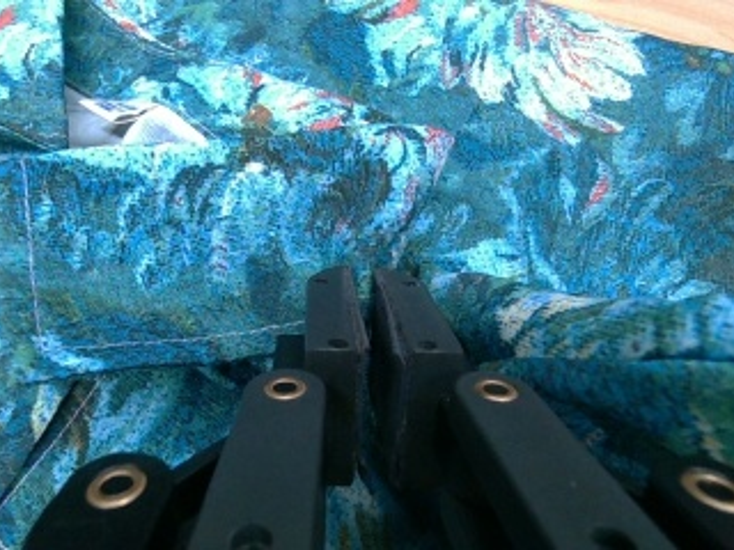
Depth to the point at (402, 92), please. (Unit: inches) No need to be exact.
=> 6 in
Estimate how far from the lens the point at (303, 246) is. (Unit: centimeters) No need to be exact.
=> 10 cm
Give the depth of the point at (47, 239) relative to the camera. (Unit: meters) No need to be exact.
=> 0.09 m
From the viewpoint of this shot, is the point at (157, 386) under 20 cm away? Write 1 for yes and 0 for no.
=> 1
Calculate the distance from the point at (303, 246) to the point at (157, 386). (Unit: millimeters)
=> 39 mm
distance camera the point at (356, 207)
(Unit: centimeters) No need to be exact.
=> 11 cm
